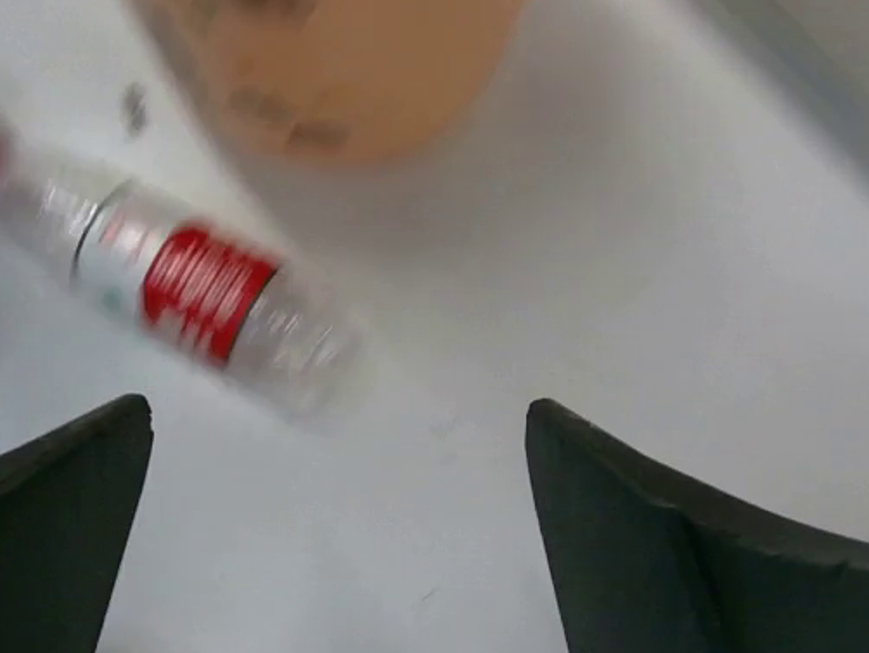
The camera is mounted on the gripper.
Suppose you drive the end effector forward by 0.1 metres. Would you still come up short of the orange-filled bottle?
Yes.
